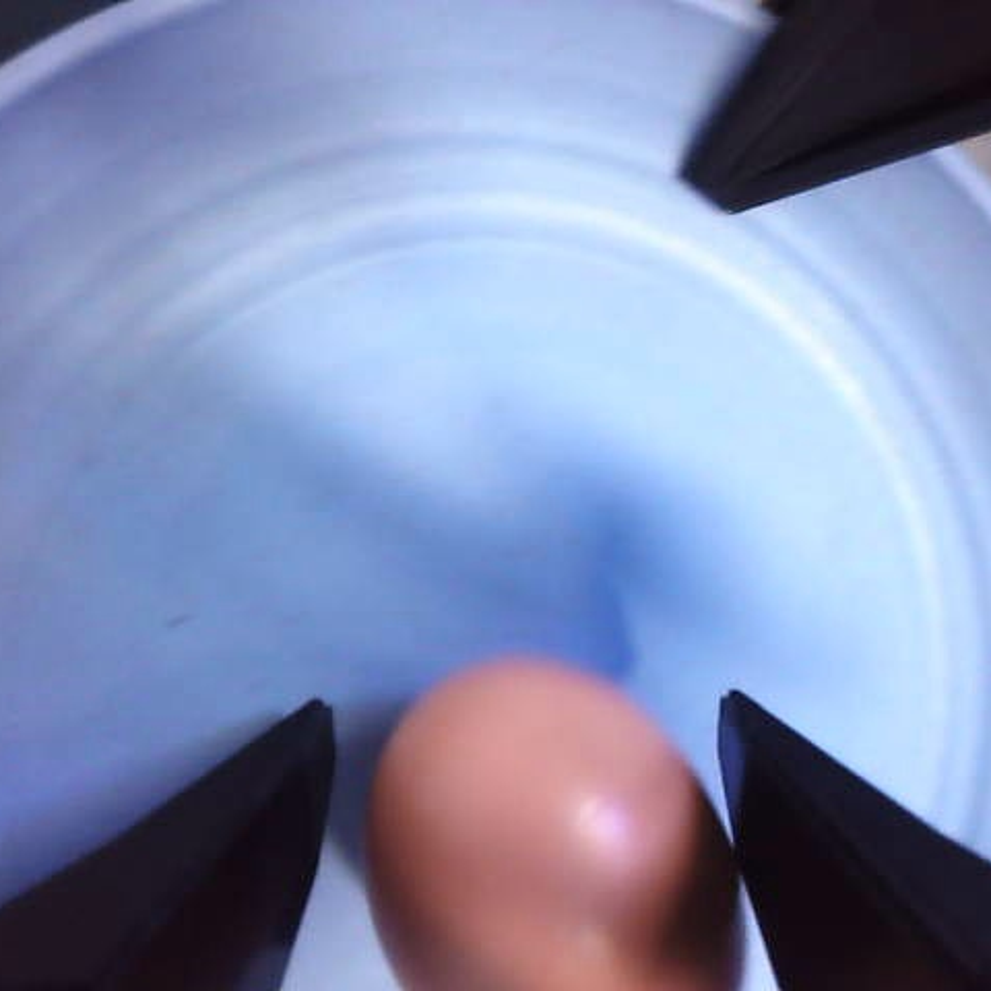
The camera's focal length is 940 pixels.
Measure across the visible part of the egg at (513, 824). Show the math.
Actual span ≈ 4.0 cm
Opposite edges: (368, 824), (717, 824)
Span in pixels = 717 - 368 = 349 px
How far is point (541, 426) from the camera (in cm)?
15.9
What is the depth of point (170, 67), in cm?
12.6
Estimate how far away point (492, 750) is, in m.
0.103
